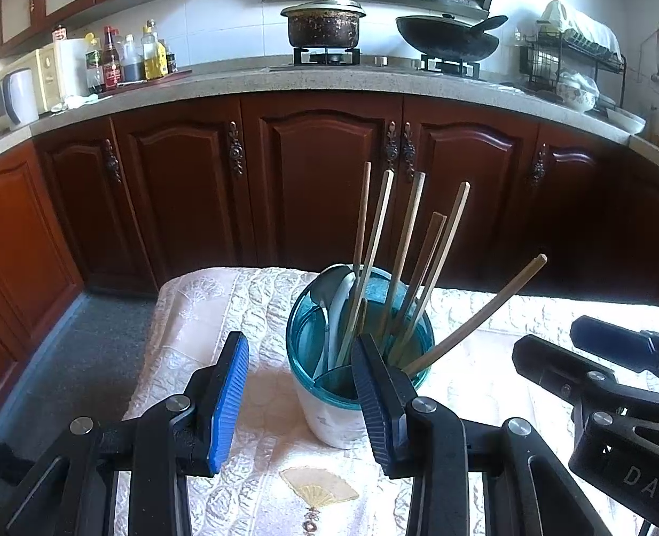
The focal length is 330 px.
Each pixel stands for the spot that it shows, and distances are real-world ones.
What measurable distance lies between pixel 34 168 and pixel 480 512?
4.583 ft

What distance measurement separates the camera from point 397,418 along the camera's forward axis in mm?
76

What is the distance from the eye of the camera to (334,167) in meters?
0.827

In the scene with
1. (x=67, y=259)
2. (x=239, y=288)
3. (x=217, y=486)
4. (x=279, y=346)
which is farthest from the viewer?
(x=67, y=259)

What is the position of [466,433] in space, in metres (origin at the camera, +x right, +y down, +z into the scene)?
(0.037, 0.043, 0.073)

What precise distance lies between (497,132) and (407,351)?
0.735 m

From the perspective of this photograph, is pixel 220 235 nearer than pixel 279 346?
No

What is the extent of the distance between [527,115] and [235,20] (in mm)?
1109

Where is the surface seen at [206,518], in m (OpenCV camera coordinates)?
(-0.103, 0.225, 0.216)

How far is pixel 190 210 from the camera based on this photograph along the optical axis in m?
0.911

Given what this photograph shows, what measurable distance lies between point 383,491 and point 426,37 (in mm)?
1052

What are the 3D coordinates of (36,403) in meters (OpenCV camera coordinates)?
(-0.983, 0.475, 0.712)

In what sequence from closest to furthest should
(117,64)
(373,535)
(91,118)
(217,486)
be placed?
(373,535) < (217,486) < (91,118) < (117,64)

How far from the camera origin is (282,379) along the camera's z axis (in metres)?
0.348

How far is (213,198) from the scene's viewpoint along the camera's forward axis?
2.907ft

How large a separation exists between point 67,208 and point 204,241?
0.567m

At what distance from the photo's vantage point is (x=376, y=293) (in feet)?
0.956

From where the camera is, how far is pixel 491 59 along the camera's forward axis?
105.9cm

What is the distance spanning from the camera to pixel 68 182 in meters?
0.831

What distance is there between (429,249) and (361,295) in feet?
0.231

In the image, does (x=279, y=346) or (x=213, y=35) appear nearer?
(x=279, y=346)

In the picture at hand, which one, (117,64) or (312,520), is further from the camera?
(117,64)

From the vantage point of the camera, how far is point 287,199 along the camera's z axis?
2.901 feet
